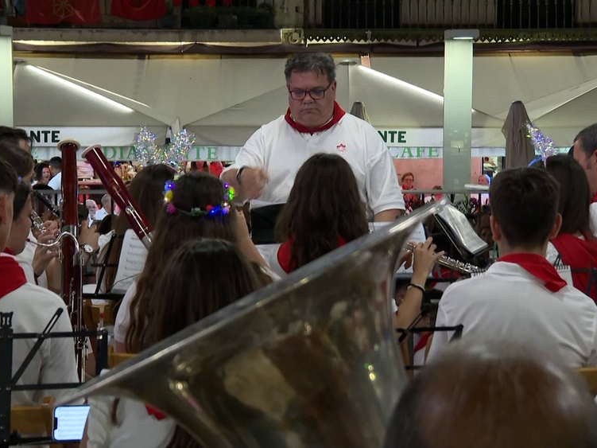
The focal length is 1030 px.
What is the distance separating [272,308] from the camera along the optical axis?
5.49 ft

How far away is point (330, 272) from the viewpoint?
172 cm

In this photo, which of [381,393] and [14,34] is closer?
[381,393]

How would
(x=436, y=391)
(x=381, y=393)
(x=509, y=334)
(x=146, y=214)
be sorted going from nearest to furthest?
1. (x=436, y=391)
2. (x=381, y=393)
3. (x=509, y=334)
4. (x=146, y=214)

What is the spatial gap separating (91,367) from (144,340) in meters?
1.97

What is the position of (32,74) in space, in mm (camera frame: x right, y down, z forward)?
(-3124, -1758, 12142)

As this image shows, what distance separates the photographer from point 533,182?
3.79 metres

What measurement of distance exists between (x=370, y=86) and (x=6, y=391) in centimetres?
962

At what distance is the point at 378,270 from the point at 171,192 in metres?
2.23

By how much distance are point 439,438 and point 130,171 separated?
1197cm

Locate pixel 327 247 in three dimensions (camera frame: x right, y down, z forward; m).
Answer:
(0.12, 0.10, 4.43)

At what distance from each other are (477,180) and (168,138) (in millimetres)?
5825

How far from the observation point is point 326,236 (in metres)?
4.45

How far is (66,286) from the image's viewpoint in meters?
4.46

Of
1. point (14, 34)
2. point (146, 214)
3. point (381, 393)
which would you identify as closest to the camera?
point (381, 393)

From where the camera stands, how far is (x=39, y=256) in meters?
4.52

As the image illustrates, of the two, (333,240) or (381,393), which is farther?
(333,240)

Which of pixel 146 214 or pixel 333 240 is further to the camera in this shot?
pixel 146 214

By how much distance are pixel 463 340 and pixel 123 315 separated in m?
2.86

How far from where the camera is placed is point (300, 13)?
749 inches

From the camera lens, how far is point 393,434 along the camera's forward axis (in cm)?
103

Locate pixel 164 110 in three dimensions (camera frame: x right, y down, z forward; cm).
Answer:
(-202, -171, 1552)

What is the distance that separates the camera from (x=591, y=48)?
18.2m
